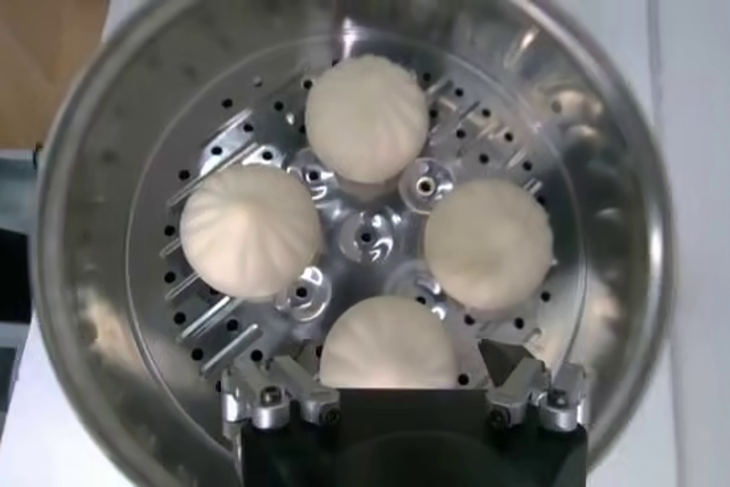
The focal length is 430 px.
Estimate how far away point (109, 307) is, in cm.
23.0
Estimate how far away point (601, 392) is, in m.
0.20
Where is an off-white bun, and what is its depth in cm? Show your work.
Location: (366, 103)
Opposite edges: (323, 162), (411, 74)
Span in pixels = √((411 − 323)² + (162 − 74)²) = 124 px
Real span ≈ 7.1 cm
Distance from the camera = focal length × real span ÷ span in pixels = 430 × 7.1 ÷ 124 = 24.6 cm
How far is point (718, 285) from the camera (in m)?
0.43
